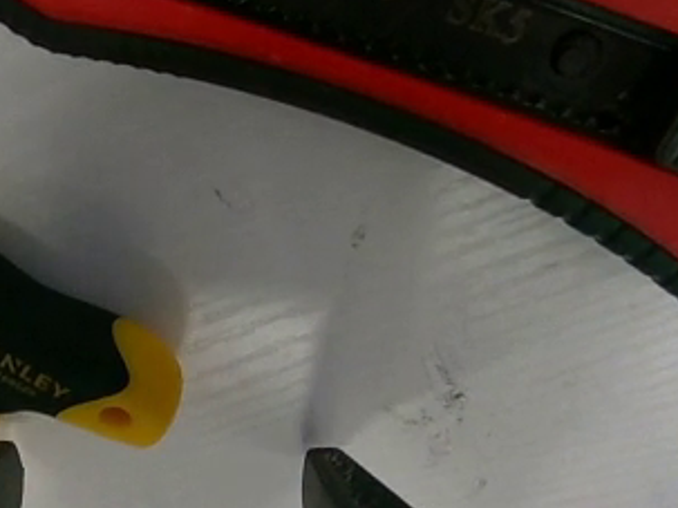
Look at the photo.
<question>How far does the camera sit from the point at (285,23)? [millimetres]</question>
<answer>98</answer>
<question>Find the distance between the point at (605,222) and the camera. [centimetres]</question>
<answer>11.1</answer>
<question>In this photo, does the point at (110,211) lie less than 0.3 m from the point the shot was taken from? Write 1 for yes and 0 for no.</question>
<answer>1</answer>
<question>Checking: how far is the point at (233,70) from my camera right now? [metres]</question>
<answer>0.099</answer>
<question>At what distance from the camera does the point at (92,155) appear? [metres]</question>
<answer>0.119</answer>
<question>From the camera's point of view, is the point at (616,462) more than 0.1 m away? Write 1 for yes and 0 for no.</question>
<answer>1</answer>
